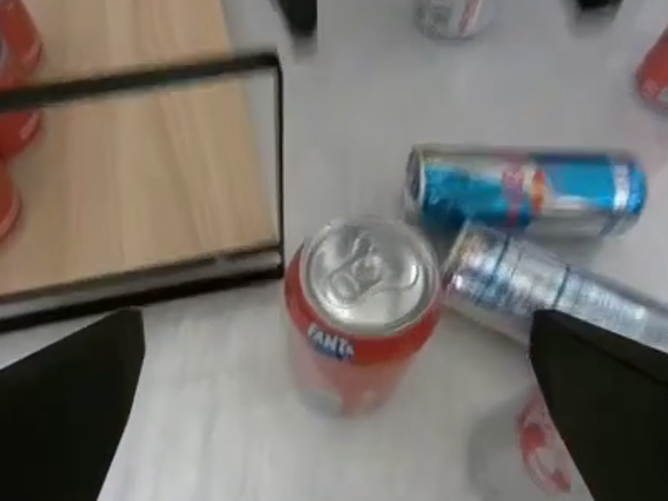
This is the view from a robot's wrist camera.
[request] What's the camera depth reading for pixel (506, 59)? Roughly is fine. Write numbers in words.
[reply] eighteen inches
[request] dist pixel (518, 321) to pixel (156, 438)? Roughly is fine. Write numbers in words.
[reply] eight inches
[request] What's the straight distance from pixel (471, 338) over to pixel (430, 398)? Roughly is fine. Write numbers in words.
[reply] two inches
